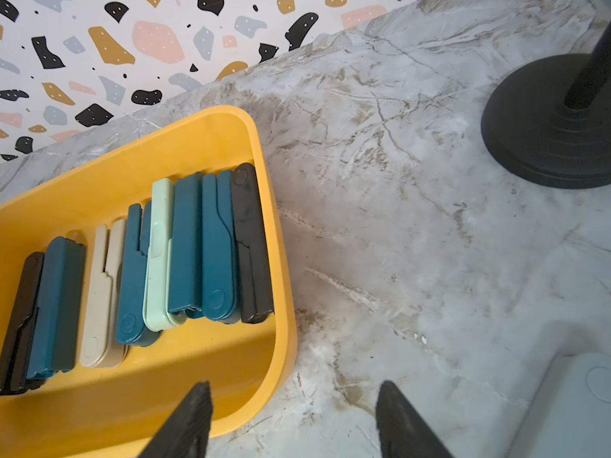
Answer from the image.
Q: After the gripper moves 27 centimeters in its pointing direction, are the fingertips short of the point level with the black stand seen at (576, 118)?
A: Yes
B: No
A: B: No
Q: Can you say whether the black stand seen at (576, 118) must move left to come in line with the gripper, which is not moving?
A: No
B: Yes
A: B: Yes
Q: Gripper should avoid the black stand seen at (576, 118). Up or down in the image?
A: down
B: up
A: A: down
